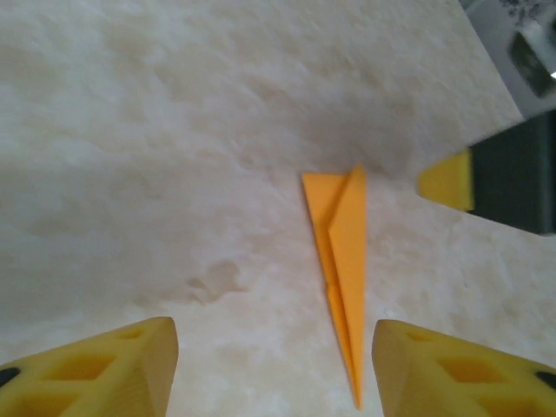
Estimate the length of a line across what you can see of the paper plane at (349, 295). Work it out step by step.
Physical size: about 18.0 cm
Opposite edges: (333, 174), (362, 383)
Apparent size = sqrt((362 - 333)^2 + (383 - 174)^2) = 211 px
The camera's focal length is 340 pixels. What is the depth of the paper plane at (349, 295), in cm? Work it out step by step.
Distance from the camera = focal length * physical size / apparent size = 340 * 18.0 / 211 = 29.0 cm
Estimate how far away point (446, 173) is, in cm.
18.9
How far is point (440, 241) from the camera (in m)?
0.367
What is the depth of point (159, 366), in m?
0.082
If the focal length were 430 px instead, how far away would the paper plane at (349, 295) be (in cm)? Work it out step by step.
Distance from the camera = focal length * physical size / apparent size = 430 * 18.0 / 211 = 36.7 cm
